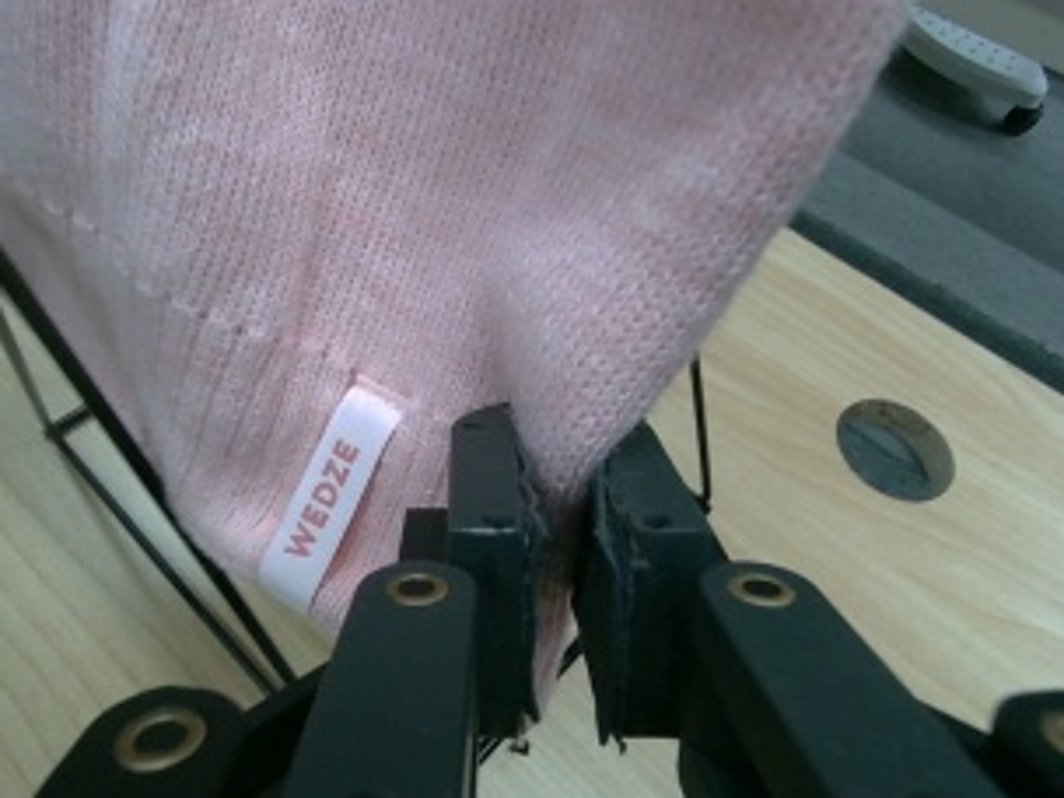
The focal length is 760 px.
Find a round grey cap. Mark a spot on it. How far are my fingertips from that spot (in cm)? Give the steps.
Where the fingertips would meet: pixel (541, 463), depth ≈ 11.2 cm
Round grey cap: pixel (894, 442), depth ≈ 32.5 cm
Forward = object depth - fingertip depth = 32.5 - 11.2 = 21.3 cm
Right of the fingertips ≈ 16.8 cm
Down from the fingertips ≈ 0.4 cm
Total distance = √(forward² + right² + down²) = √(21.3² + 16.8² + 0.4²) = 27.1 cm
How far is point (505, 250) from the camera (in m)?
0.117
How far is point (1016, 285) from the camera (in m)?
1.232
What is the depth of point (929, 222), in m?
1.298
